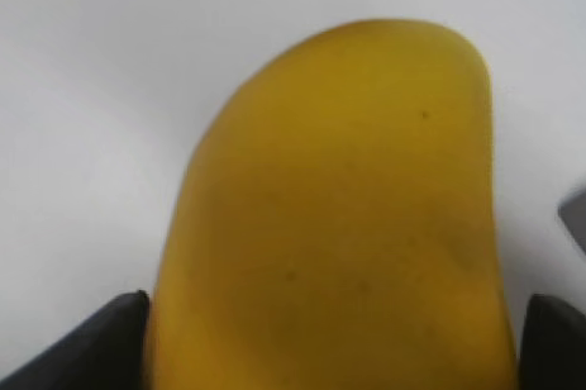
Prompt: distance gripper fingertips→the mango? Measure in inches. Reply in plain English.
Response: The gap is 1.5 inches.

